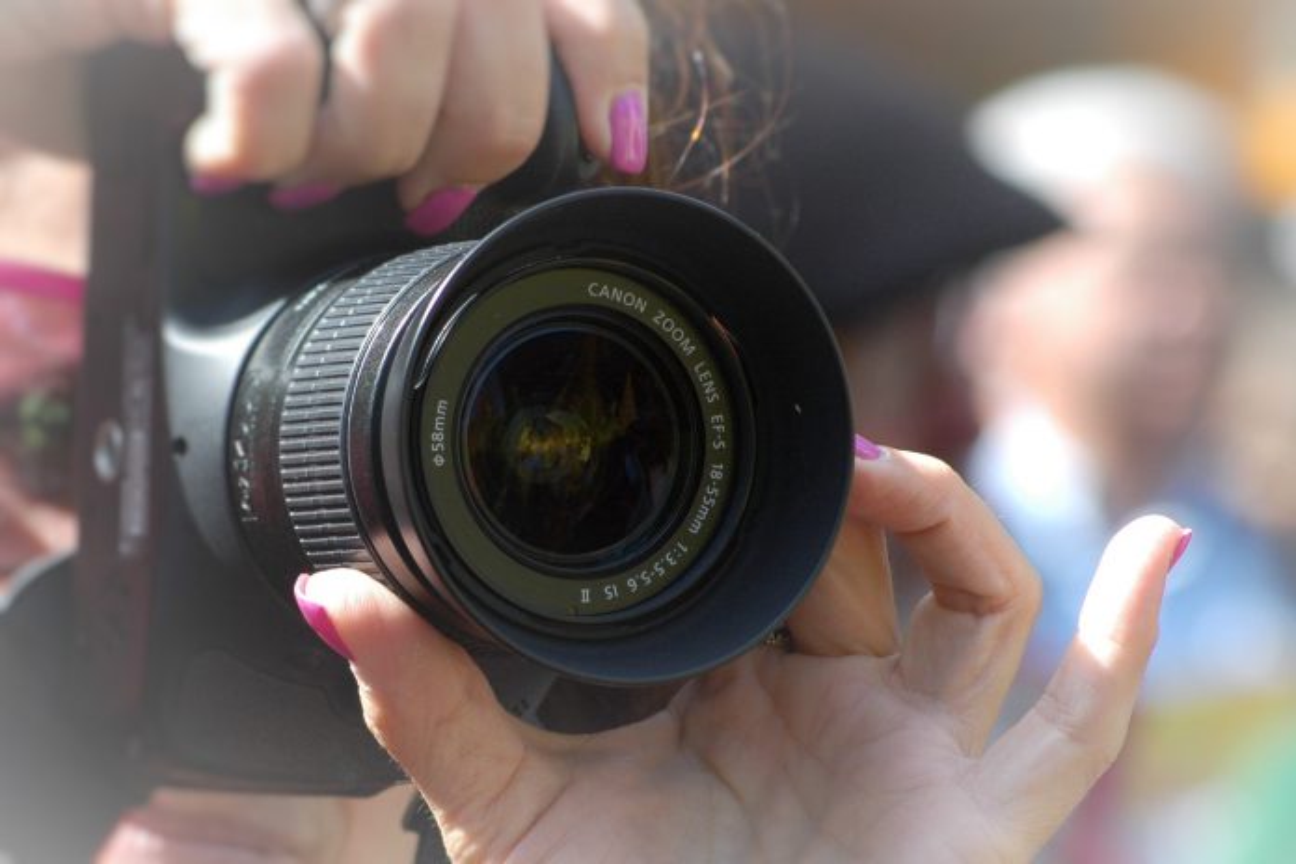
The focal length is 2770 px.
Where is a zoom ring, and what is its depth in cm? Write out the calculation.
Location: (328, 412)
Edge pixels: (306, 557), (373, 270)
Apparent span = sqrt((373 - 306)**2 + (557 - 270)**2) = 295 px
True span ~ 5.0 cm
Depth = focal length * true span / apparent span = 2770 * 5.0 / 295 = 46.9 cm
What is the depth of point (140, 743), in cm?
51.5
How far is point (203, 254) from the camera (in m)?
0.505
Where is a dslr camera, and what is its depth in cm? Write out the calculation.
Location: (423, 445)
Edge pixels: (77, 473), (848, 418)
Apparent span = sqrt((848 - 77)**2 + (473 - 418)**2) = 773 px
True span ~ 13.5 cm
Depth = focal length * true span / apparent span = 2770 * 13.5 / 773 = 48.4 cm
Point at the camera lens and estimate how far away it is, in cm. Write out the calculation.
Location: (559, 436)
Edge pixels: (235, 425), (850, 442)
Apparent span = sqrt((850 - 235)**2 + (442 - 425)**2) = 615 px
True span ~ 10.5 cm
Depth = focal length * true span / apparent span = 2770 * 10.5 / 615 = 47.3 cm
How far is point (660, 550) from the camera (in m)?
0.479
